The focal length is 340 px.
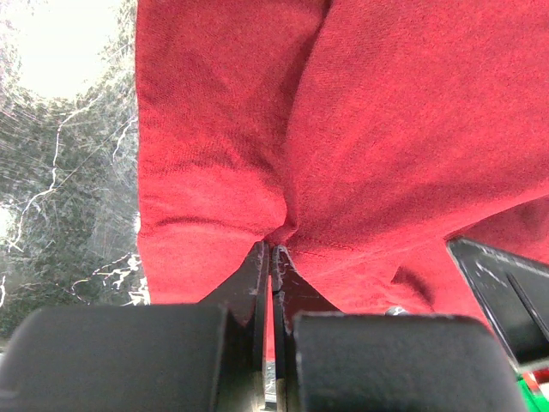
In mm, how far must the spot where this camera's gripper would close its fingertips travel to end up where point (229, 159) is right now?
50

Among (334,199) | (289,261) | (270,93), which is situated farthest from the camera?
(334,199)

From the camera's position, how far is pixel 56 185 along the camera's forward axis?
16.4 cm

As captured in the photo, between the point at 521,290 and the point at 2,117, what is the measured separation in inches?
11.28

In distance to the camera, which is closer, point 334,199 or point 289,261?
point 289,261

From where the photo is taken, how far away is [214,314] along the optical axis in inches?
1.47

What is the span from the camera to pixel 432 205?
0.622 feet

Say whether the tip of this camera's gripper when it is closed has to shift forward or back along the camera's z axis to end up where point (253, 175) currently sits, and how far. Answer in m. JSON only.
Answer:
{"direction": "forward", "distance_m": 0.021}

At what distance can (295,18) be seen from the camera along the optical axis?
13.1 cm

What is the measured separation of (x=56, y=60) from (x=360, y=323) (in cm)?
15.1

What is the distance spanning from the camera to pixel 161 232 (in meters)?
0.186

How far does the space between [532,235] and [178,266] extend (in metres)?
0.264

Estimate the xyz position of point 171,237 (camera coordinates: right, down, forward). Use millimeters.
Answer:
(-60, 16, 190)

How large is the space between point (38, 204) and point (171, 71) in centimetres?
10.2

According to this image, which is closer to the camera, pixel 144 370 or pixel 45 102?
pixel 144 370

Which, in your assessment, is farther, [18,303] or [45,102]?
[18,303]

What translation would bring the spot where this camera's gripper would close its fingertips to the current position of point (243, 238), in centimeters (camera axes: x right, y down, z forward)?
(-1.8, -0.2, 5.3)

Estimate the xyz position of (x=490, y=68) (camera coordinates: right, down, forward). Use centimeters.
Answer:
(9.8, -6.5, 15.1)

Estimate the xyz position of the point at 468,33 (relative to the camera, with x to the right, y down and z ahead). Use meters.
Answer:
(0.082, -0.074, 0.140)

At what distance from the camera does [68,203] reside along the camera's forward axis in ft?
0.564

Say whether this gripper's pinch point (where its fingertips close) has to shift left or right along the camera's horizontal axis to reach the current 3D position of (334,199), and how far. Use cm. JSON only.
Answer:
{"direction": "right", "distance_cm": 3.3}

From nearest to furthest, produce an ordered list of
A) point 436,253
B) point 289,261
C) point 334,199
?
point 289,261 < point 334,199 < point 436,253

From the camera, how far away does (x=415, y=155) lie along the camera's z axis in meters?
0.173

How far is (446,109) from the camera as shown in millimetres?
160

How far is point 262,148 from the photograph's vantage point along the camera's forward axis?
163 mm

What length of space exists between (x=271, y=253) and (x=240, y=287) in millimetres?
41
